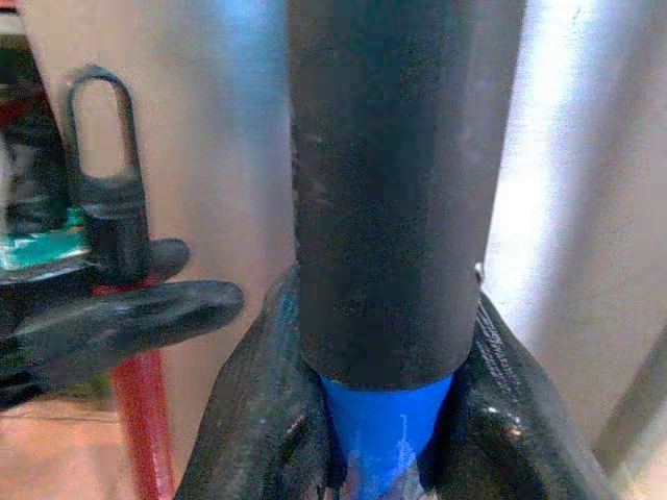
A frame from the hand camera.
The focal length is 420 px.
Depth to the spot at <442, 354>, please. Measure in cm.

approximately 5.9 cm

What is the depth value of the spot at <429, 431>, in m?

approximately 0.064 m

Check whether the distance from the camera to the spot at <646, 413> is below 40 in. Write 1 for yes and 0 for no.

1

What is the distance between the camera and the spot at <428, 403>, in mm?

approximately 61 mm

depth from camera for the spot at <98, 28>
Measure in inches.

approximately 10.9 in

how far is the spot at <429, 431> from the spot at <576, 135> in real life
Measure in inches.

approximately 11.8 in

